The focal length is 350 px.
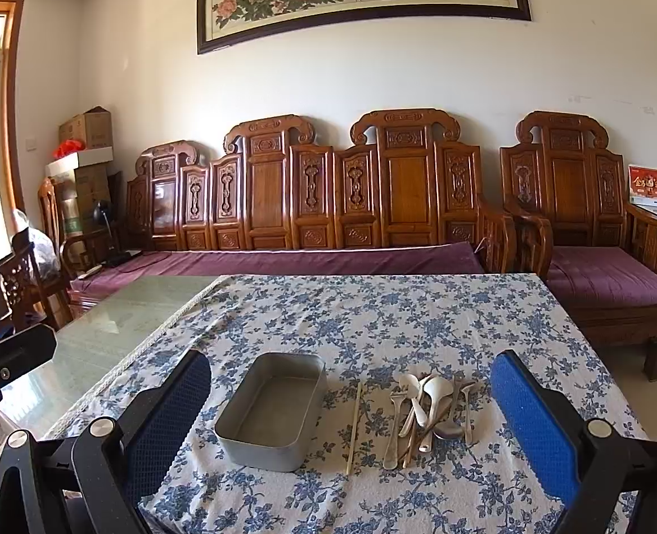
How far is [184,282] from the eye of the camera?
3.614ft

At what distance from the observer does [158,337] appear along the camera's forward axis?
0.759 meters

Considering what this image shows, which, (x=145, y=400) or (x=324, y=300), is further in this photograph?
(x=324, y=300)

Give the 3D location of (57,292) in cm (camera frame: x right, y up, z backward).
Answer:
(-160.5, -16.2, -157.5)

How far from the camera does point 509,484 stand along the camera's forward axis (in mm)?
324

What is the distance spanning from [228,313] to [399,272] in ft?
2.220

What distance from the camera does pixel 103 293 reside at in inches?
57.52

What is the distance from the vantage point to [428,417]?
0.464 m

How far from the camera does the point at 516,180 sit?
141.8 cm

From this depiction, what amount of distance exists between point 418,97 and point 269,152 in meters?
0.804

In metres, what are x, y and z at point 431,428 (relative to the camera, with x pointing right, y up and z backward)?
(0.144, -0.233, -0.443)

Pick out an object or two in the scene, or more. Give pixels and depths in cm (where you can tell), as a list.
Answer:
- blue-flowered tablecloth (386,324): 74.2 cm
- armchair (595,239): 131.7 cm
- glass-topped table (127,318)
- empty grey metal tray (270,411): 51.8 cm

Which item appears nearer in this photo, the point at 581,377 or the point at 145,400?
the point at 145,400

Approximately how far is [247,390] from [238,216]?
4.605 ft

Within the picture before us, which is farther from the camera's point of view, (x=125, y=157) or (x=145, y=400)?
(x=125, y=157)

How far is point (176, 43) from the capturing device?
165.6 cm

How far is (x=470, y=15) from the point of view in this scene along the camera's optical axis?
125.8 centimetres

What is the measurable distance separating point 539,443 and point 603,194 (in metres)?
1.810
